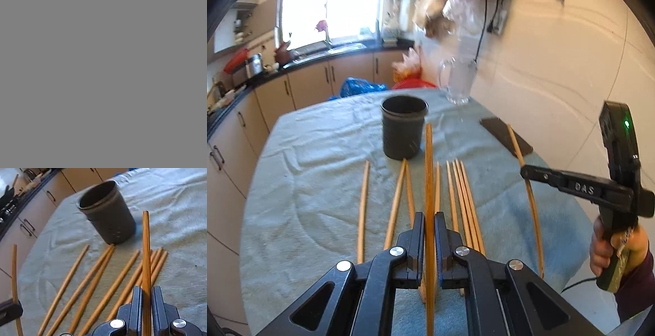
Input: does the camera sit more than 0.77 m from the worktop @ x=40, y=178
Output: Yes
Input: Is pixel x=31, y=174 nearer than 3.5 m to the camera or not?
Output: Yes
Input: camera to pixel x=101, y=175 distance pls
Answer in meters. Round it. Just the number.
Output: 1.5
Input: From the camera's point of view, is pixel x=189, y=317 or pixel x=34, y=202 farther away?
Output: pixel x=34, y=202
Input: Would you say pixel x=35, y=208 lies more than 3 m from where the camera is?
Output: No
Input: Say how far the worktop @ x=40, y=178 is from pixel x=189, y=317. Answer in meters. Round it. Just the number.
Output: 1.6
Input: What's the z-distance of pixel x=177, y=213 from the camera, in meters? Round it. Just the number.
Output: 0.3
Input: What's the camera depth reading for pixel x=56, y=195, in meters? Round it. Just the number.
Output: 1.5
